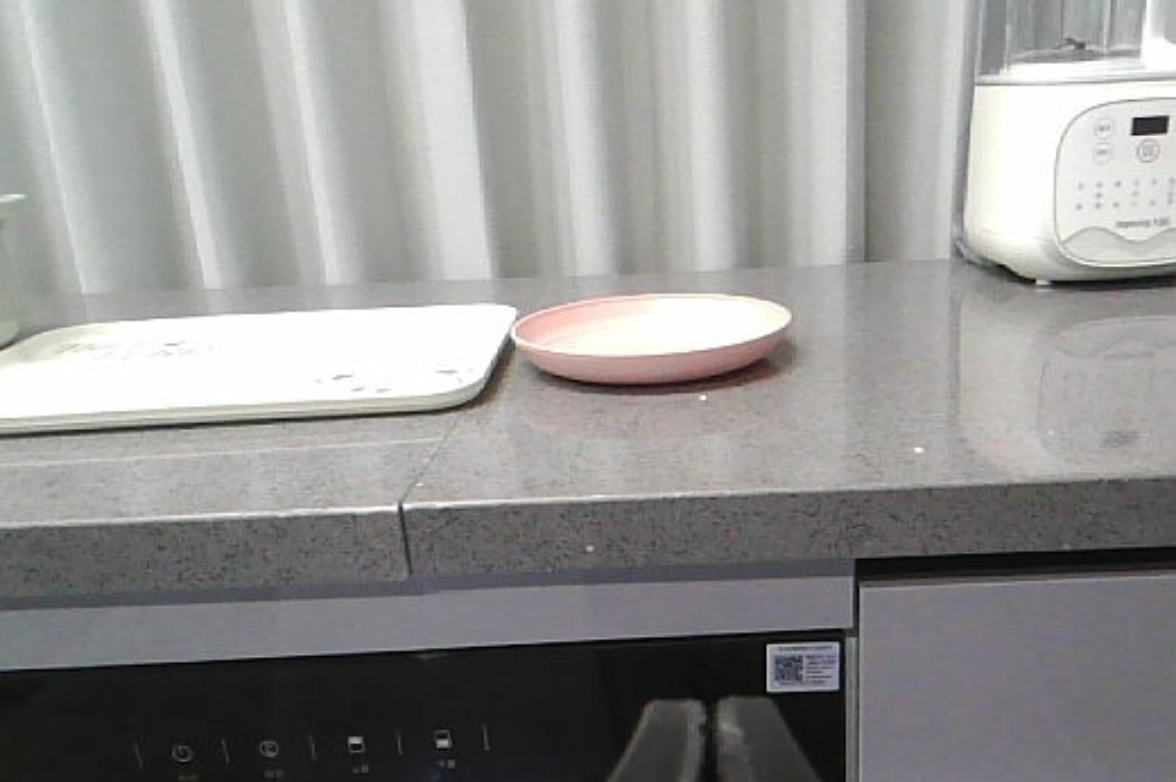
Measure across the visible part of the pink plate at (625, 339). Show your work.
Real size: about 18.4 cm
Edges: (514, 339), (779, 339)
Size in pixels = 779 - 514 = 265 px
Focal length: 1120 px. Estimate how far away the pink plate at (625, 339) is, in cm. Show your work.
Depth = focal length * real size / size in pixels = 1120 * 18.4 / 265 = 77.8 cm
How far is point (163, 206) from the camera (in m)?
1.159
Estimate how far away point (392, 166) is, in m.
1.132
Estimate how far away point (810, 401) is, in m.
0.685
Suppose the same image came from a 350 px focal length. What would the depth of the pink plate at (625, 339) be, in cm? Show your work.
Depth = focal length * real size / size in pixels = 350 * 18.4 / 265 = 24.3 cm
